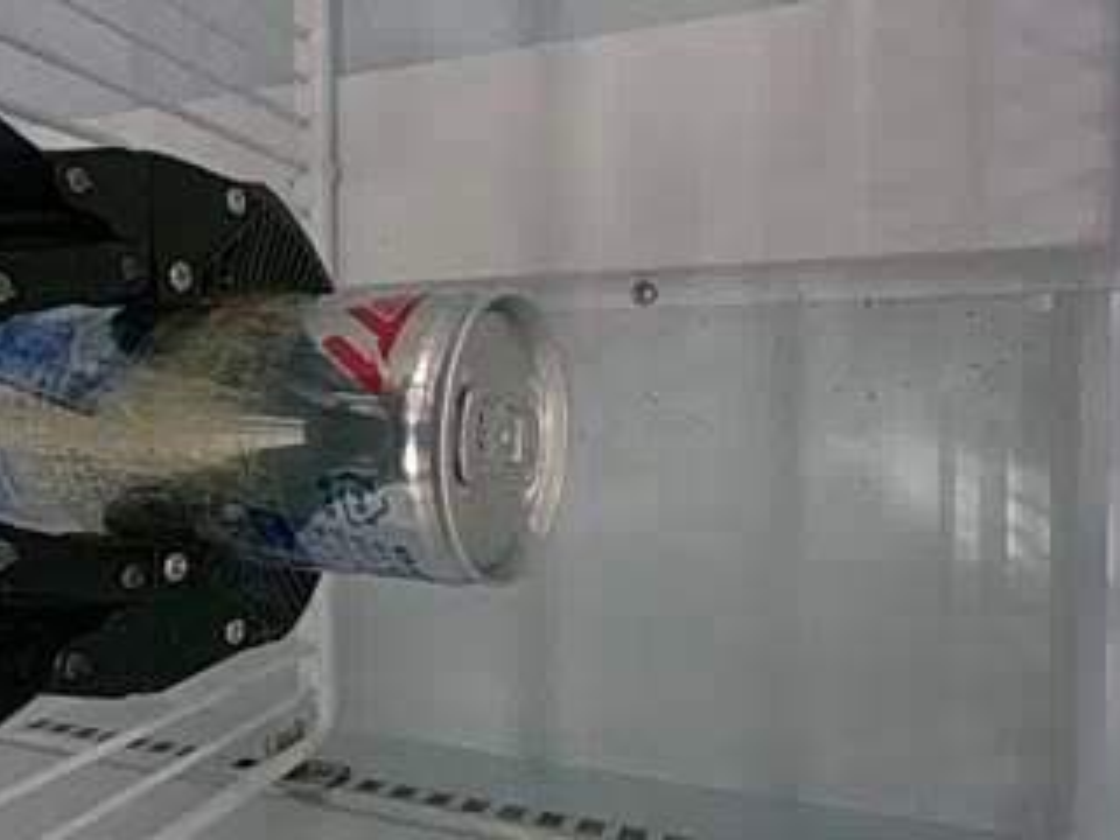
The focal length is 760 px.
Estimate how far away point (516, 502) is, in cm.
13.5
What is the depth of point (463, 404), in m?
0.12
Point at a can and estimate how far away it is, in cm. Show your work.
Pixel: (218, 421)
Edges: (252, 299), (252, 561)
Size in pixels = 561 - 299 = 262 px
Physical size ≈ 4.6 cm
Depth = focal length * physical size / size in pixels = 760 * 4.6 / 262 = 13.3 cm
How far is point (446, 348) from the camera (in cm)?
11.8
